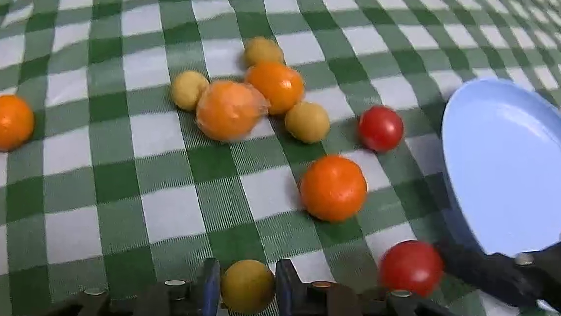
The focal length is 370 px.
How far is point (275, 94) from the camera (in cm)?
24.1
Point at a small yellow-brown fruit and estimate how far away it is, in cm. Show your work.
Location: (307, 122)
Opposite edges: (293, 106), (323, 137)
Apparent span = sqrt((323 - 293)**2 + (137 - 106)**2) = 43 px
True span ~ 2.8 cm
Depth = focal length * true span / apparent span = 370 * 2.8 / 43 = 24.1 cm
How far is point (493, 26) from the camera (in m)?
0.339
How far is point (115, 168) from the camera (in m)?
0.220
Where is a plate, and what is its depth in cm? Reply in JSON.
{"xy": [526, 182], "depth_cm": 23.9}
